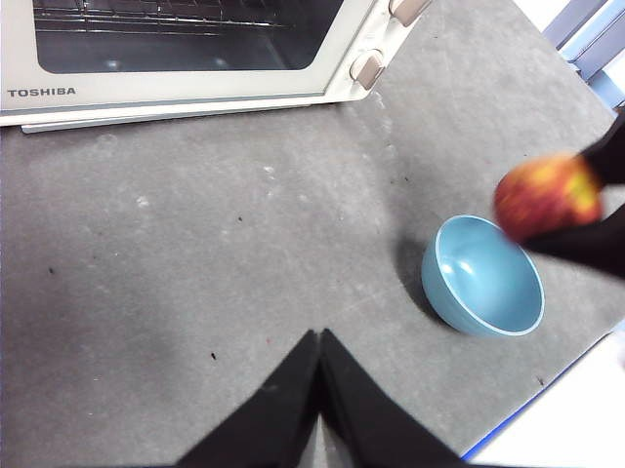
**Q: lateral offset of the bowl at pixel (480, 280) from the end effector's fingertips. I need it in meters.**
0.168 m to the right

**Q: lateral offset of the apple from the end effector's fingertips. I need it in meters.**
0.131 m to the right

**Q: lateral offset of the oven from the end effector's fingertips. I need it in meters.**
0.162 m to the left

**how far till the fingertips are even with the bowl
I need it in meters.**
0.316 m

**Tell me whether the jaws would still fall short of the apple once pushed 0.2 m along their axis. (Y/N)**
N

